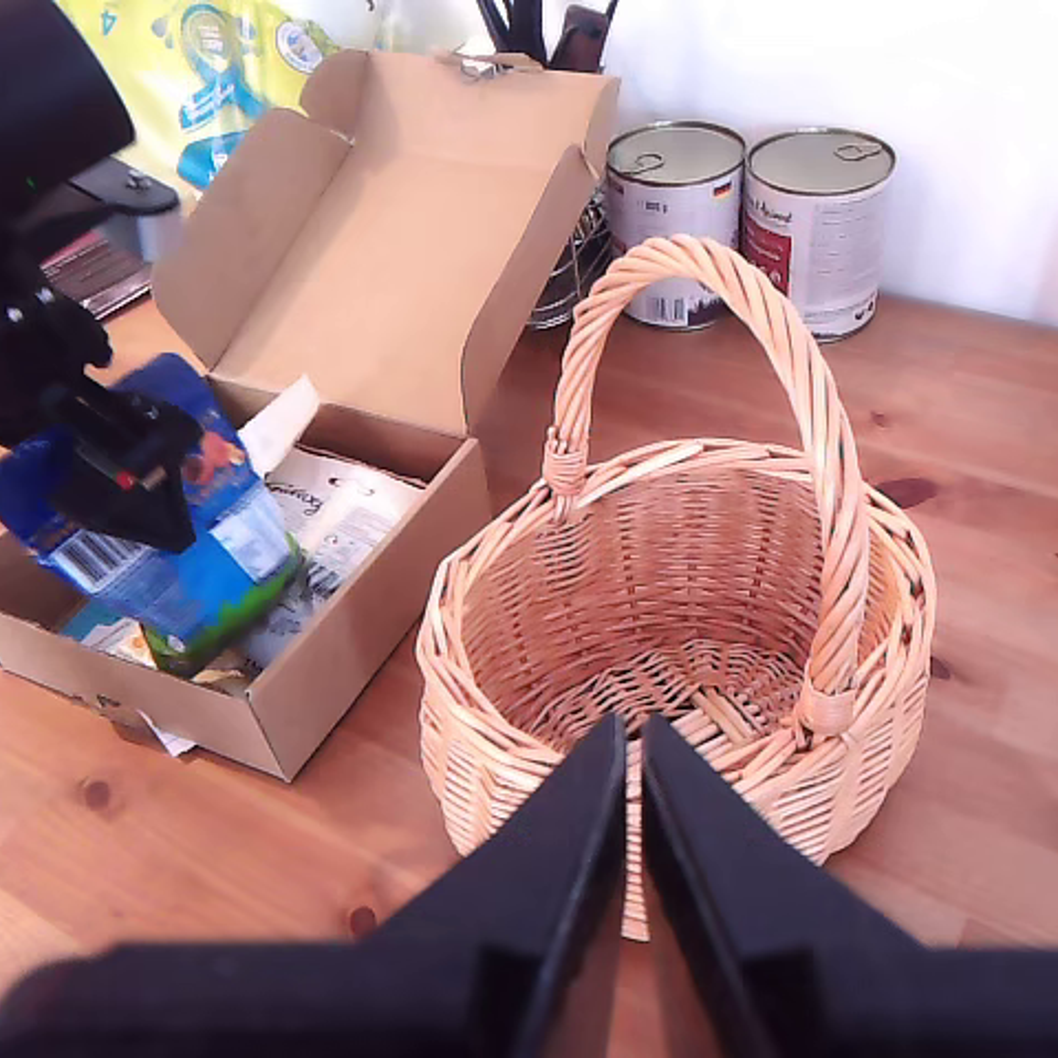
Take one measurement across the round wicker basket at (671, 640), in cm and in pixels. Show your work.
Actual span ≈ 19.5 cm
Edge pixels: (511, 506), (919, 725)
Apparent span = √((919 − 511)² + (725 − 506)²) = 463 px
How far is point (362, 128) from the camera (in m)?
0.707
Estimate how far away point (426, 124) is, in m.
0.687
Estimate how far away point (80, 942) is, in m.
0.432
